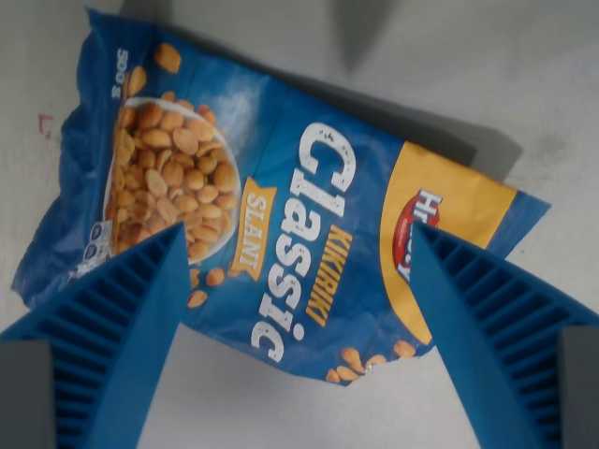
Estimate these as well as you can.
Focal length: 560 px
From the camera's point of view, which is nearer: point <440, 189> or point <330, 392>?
point <440, 189>

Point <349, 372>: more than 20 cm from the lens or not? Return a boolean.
true

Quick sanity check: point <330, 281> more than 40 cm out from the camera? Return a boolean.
false

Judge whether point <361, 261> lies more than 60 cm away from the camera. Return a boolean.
false

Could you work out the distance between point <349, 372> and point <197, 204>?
11.7 cm

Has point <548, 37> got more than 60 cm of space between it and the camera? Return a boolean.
false

